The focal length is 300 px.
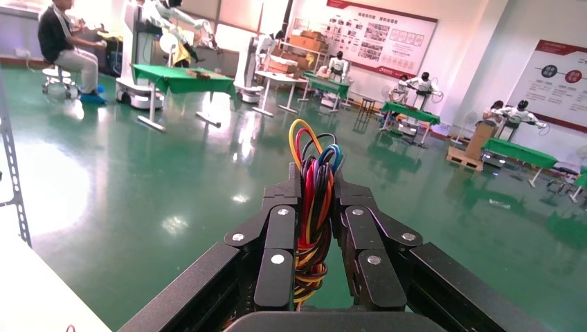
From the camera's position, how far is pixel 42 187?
6.886 ft

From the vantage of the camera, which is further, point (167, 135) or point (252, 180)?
point (167, 135)

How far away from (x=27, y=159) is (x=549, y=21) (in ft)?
23.49

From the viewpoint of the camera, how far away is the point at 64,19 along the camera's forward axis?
316.7 cm

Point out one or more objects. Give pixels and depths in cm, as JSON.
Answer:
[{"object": "seated person", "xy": [62, 41], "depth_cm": 316.6}]

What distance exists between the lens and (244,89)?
17.643 ft

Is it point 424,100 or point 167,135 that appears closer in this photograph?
point 167,135

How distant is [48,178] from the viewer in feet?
7.21

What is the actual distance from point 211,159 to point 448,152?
3.92 metres

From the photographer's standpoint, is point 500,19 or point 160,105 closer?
point 160,105

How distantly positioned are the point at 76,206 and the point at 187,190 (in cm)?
73.9

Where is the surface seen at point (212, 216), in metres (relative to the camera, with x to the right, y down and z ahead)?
(-0.601, 0.340, 2.194)

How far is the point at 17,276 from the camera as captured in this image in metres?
0.72

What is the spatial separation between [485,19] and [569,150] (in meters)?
2.67

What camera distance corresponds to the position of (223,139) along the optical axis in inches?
140.82

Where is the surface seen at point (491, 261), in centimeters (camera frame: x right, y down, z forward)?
(160.0, 75.7, 244.7)

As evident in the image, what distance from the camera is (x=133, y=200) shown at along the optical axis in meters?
2.17

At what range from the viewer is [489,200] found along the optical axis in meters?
3.63
